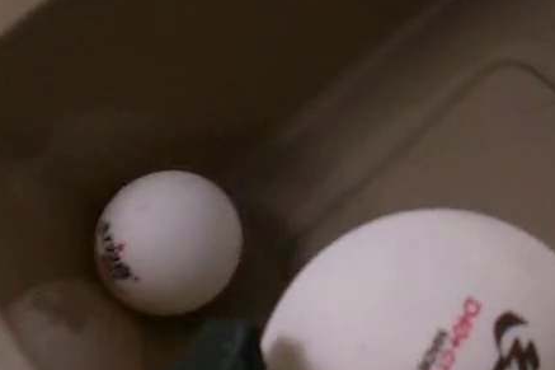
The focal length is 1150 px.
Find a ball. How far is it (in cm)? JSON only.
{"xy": [167, 224], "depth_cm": 32.2}
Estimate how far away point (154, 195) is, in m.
0.329
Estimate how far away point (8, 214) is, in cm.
30.2
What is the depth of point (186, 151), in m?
0.355
